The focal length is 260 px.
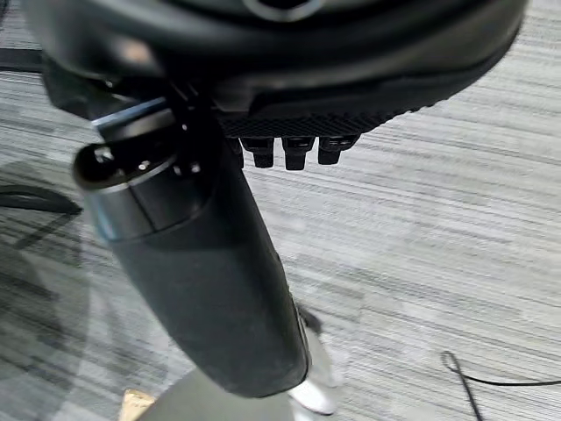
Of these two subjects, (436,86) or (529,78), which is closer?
(436,86)

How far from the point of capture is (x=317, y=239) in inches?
23.60

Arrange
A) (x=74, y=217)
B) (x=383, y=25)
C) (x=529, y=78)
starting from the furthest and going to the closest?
(x=74, y=217), (x=529, y=78), (x=383, y=25)

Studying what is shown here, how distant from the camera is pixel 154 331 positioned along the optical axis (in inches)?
25.21

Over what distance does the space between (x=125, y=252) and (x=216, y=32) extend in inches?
1.94

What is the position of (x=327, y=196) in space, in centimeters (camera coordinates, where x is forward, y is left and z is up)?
(60.6, -10.8, 5.1)

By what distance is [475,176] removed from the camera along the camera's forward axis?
550 millimetres

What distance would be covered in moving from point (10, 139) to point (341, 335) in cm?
112.0

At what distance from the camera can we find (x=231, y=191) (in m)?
0.065

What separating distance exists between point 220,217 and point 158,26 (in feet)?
0.123

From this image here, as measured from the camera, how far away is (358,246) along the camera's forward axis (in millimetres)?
582

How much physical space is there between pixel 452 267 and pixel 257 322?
59.3cm

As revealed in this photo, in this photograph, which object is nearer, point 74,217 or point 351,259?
point 351,259

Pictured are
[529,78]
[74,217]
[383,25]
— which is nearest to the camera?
[383,25]

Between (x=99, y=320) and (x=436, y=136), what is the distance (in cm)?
91.0

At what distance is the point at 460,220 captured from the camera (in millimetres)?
549

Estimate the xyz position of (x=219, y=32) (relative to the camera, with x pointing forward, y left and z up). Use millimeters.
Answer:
(46, 11, 33)

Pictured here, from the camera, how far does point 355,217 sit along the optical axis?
589 millimetres

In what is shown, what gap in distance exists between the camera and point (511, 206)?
1.750 ft

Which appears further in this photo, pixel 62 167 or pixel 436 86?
pixel 62 167

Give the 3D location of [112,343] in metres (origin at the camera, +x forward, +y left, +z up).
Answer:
(0.655, 0.416, -0.310)

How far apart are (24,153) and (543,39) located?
1364 millimetres

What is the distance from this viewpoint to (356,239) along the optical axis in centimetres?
58.5
